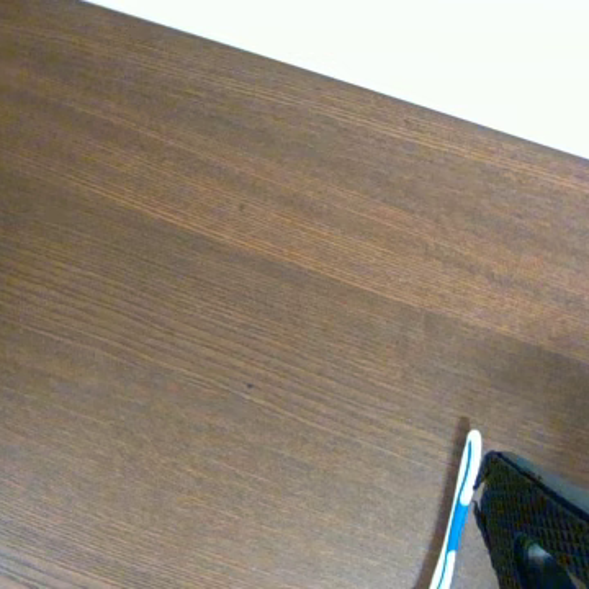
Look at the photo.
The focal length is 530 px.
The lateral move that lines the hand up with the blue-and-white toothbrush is 17 cm to the right.
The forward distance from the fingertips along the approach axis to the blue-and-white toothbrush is 21 cm.
